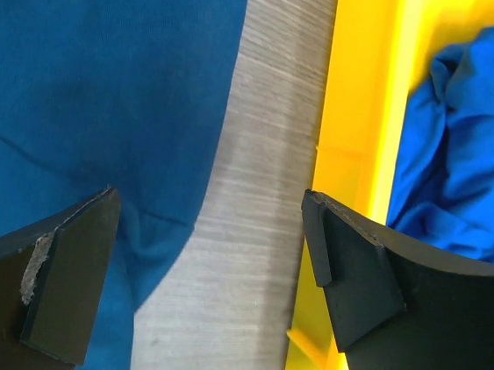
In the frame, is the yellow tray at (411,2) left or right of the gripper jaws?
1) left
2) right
2

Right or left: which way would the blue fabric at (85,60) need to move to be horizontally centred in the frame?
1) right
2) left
1

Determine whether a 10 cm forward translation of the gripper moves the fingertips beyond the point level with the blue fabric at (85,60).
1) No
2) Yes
2

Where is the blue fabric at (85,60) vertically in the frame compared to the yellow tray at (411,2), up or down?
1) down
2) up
1

